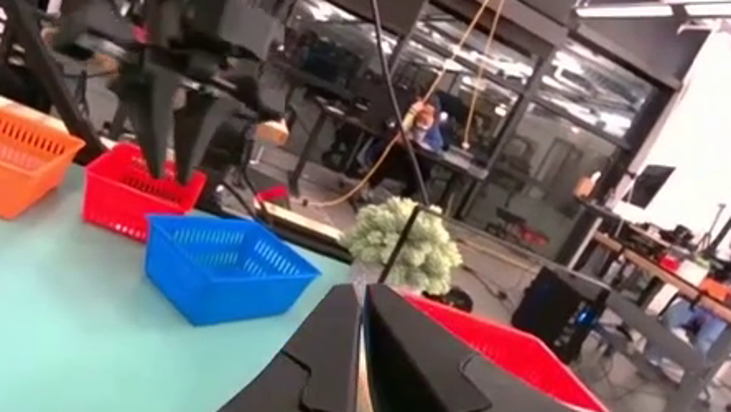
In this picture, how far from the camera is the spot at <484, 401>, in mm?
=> Looks like 63 mm.
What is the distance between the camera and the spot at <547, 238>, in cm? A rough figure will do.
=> About 440 cm from the camera.
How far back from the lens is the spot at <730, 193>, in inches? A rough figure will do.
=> Its depth is about 145 in.
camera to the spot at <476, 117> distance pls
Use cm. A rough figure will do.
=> It's 404 cm away.
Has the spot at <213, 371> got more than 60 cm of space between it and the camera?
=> No.
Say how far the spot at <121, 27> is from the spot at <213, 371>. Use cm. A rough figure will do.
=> I get 25 cm.
